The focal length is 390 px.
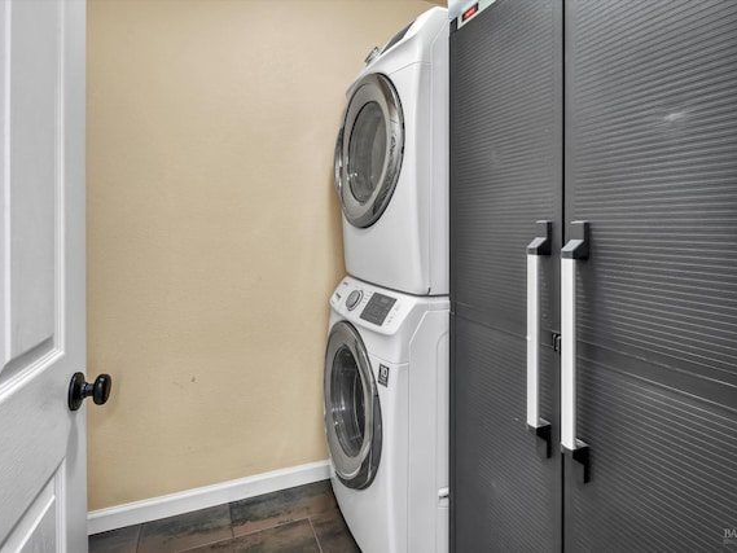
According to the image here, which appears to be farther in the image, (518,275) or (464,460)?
(464,460)

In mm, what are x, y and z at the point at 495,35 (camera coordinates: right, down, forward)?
(339, -647, 1073)

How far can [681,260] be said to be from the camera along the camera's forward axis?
0.66 m

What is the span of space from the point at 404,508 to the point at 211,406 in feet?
3.36

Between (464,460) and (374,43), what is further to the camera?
(374,43)

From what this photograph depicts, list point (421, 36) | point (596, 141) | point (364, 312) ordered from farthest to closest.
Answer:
point (364, 312)
point (421, 36)
point (596, 141)

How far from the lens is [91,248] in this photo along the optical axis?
161 cm

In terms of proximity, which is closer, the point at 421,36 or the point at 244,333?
the point at 421,36

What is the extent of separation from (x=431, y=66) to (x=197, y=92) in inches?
43.1

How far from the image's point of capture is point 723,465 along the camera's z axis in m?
0.61

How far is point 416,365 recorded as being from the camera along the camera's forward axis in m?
1.26

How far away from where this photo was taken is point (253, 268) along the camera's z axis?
1.87 metres

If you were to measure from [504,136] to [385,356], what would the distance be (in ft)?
2.40

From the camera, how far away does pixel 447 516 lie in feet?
4.34

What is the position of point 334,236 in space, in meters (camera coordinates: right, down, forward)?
(-0.17, -0.21, 2.01)

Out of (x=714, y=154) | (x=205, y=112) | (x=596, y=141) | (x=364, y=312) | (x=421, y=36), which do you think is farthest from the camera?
(x=205, y=112)

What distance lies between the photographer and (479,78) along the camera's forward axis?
113 cm

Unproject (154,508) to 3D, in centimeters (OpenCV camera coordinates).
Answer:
(-94, 102, 170)

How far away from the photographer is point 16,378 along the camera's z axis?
503 mm

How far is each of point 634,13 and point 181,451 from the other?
210 cm

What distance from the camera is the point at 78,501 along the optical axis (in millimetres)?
747

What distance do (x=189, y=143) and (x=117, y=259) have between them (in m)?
0.60

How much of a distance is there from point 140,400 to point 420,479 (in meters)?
1.24
